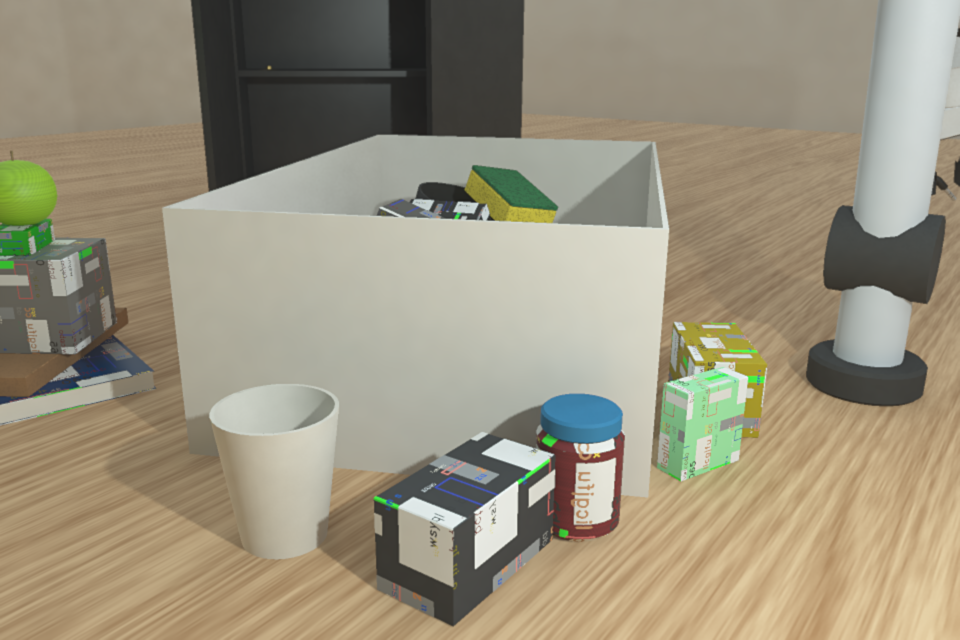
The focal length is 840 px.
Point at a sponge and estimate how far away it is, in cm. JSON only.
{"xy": [509, 195], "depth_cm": 100.6}
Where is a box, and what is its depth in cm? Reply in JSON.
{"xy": [701, 422], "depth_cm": 69.7}
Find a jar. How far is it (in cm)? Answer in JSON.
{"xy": [584, 463], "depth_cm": 59.1}
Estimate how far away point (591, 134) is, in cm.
346.4
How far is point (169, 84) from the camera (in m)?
3.703
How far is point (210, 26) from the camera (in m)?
1.486
